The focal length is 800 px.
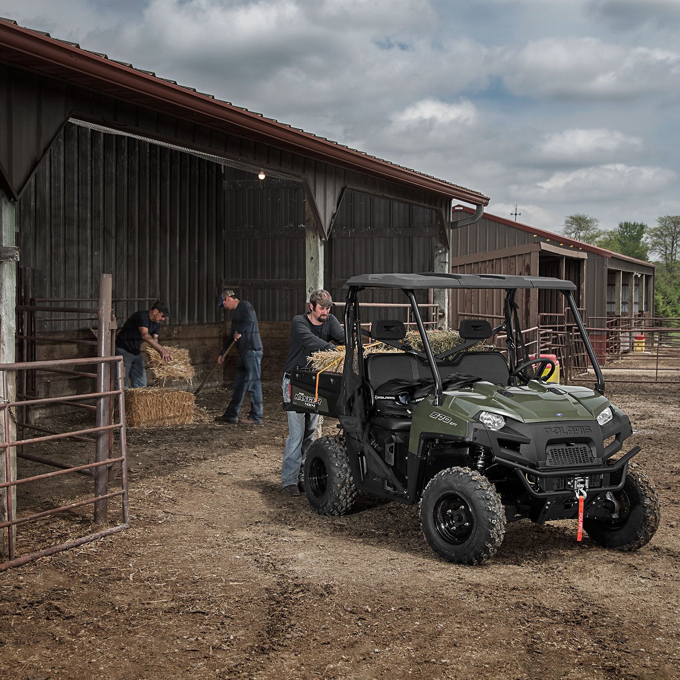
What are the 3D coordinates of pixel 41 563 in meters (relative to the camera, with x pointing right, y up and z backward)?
(-1.99, -1.49, -5.30)

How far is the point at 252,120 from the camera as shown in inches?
344

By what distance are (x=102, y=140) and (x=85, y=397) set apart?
27.4 feet

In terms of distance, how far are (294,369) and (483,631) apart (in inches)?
132

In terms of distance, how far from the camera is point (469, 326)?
19.0ft

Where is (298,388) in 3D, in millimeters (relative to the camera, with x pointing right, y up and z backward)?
(-363, -418, -6883)

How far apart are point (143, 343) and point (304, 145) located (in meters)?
5.54

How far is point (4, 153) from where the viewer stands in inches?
233

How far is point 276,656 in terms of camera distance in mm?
3861

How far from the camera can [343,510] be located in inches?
251

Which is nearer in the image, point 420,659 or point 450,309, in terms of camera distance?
point 420,659

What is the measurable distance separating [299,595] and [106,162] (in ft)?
34.0

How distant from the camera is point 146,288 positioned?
1440 cm

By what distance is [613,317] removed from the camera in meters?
27.4

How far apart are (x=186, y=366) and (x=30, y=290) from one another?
2731 mm

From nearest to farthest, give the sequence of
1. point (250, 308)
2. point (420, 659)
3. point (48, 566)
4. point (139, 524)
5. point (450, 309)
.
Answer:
point (420, 659)
point (48, 566)
point (139, 524)
point (250, 308)
point (450, 309)

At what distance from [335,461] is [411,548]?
1.04 m

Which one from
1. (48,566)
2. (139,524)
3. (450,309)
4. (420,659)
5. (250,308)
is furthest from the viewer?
(450,309)

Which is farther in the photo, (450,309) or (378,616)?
(450,309)

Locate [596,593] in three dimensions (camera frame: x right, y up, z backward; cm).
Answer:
(152, -150, -472)

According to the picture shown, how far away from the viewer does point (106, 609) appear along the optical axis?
4.48m

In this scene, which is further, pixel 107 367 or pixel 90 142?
pixel 90 142

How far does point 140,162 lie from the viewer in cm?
1414
